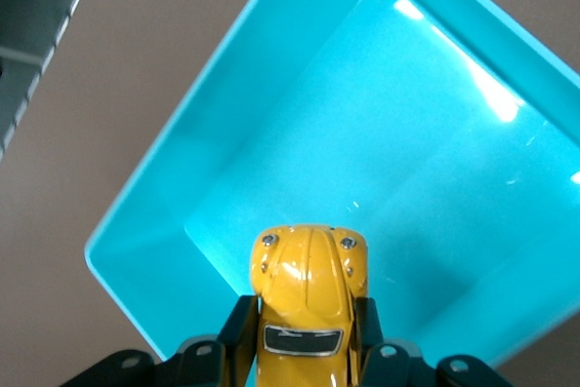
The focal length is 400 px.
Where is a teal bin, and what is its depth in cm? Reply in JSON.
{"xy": [372, 101], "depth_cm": 31.9}
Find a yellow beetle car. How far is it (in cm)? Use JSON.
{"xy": [308, 268], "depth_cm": 15.0}
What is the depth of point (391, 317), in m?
0.334
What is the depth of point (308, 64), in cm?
33.3
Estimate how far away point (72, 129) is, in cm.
43.4
